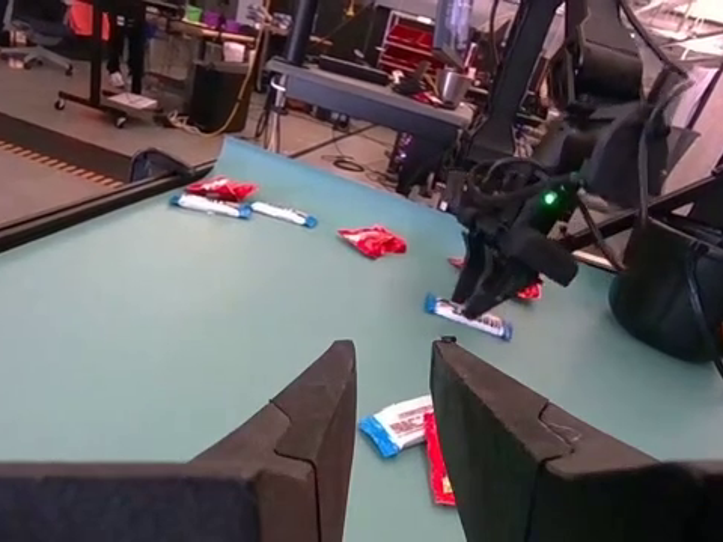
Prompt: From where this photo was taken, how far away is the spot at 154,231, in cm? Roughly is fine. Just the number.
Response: 51

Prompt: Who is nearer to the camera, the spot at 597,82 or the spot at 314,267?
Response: spot at 597,82

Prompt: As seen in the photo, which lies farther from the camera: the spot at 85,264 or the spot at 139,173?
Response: spot at 139,173

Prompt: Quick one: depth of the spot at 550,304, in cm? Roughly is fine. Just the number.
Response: 61

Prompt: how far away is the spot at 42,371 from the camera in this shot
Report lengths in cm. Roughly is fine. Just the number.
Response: 30

